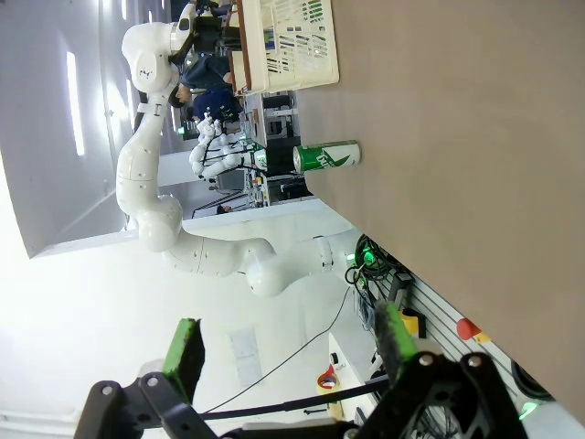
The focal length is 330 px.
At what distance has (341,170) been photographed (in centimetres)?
78.9

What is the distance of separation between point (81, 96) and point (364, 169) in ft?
10.786

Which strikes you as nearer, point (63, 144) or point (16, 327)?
point (16, 327)

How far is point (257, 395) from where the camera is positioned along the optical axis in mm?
2333

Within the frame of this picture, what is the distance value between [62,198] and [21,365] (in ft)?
4.793

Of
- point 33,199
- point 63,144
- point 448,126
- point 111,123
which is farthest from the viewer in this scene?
point 111,123

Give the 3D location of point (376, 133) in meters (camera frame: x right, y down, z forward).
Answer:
(0.155, -0.172, 0.580)

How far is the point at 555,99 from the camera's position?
8.39 inches

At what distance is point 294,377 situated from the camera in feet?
7.703

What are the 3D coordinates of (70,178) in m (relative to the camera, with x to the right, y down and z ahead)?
(-1.978, -0.423, 2.470)

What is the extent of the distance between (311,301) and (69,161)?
241.5 centimetres

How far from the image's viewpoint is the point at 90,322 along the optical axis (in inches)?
74.54

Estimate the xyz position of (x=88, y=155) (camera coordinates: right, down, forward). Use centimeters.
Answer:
(-207.2, -71.4, 286.2)

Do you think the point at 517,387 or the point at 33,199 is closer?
the point at 517,387

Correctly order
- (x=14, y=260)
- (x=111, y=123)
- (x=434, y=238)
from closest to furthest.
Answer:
1. (x=434, y=238)
2. (x=14, y=260)
3. (x=111, y=123)

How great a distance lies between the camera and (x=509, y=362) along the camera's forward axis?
1.500 feet

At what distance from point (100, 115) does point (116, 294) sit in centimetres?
240.8

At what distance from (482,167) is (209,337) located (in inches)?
83.21

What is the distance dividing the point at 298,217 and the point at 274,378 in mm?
1278

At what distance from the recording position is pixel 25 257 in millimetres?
1669

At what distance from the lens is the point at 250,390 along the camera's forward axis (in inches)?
91.18

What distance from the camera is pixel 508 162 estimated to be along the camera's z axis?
293 millimetres
